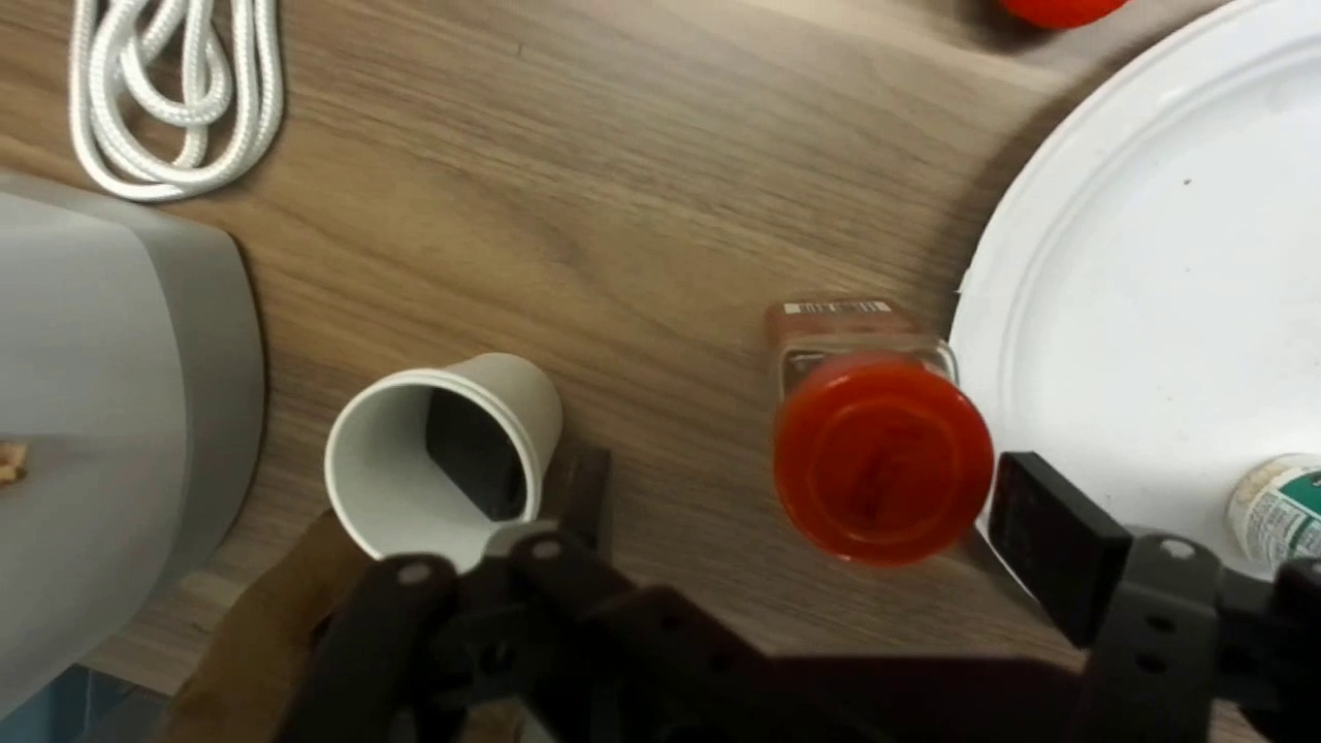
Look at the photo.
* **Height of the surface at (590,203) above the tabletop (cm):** 0.0
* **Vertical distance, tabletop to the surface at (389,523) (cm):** 5.8
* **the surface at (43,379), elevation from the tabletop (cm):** 9.5
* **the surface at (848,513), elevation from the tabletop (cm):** 10.8
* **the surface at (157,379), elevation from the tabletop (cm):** 5.9
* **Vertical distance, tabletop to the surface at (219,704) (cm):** 9.6
